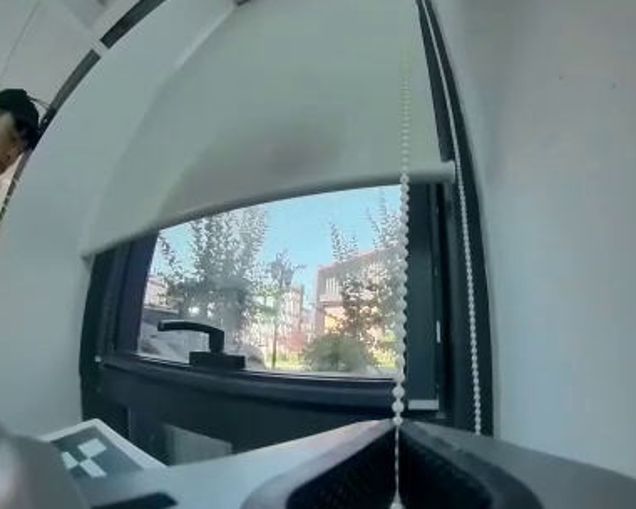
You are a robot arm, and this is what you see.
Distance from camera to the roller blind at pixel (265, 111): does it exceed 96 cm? No
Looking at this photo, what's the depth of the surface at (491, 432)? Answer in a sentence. The depth is 14.4 cm.
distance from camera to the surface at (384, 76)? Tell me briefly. 33.8 cm from the camera.
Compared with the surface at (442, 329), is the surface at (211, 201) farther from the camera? Yes
